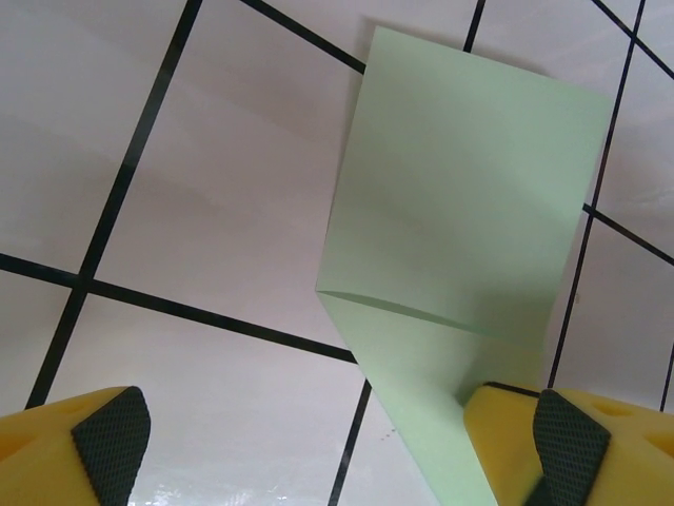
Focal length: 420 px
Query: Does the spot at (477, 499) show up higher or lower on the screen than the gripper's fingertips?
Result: lower
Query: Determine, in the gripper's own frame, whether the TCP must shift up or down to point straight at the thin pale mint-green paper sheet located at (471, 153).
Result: up
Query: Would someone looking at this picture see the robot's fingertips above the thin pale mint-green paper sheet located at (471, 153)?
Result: no
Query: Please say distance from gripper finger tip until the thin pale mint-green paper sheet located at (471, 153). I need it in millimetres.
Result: about 123 millimetres
